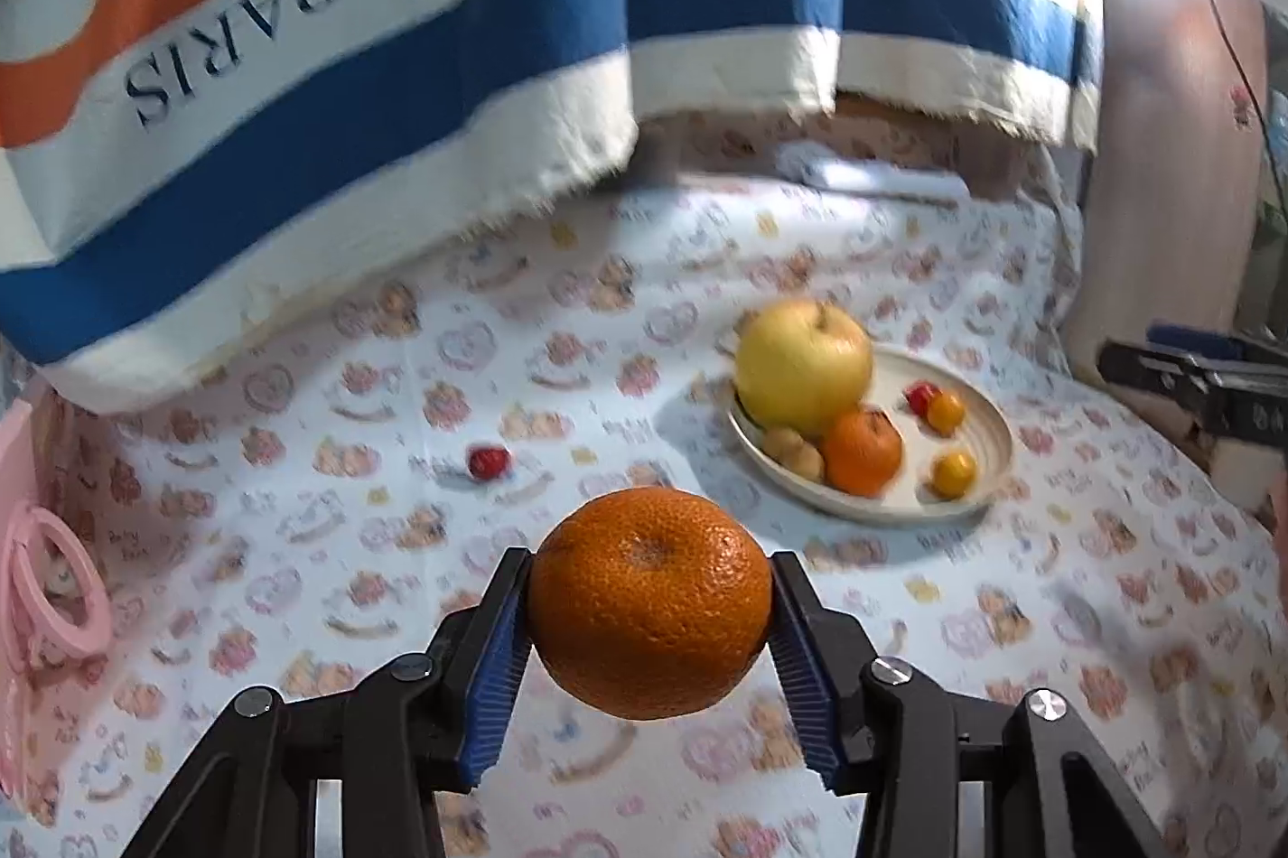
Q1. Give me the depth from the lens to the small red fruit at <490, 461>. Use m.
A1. Estimated at 0.314 m.

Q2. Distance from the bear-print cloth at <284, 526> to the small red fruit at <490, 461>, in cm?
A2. Somewhere around 14.2 cm.

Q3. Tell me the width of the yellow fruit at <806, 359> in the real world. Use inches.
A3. The yellow fruit at <806, 359>: about 3.3 in.

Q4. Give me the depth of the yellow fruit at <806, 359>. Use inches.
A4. Roughly 12.1 in.

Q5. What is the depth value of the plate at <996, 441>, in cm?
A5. I'd say 31.7 cm.

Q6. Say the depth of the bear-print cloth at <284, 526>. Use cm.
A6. The bear-print cloth at <284, 526> sits about 28.6 cm away.

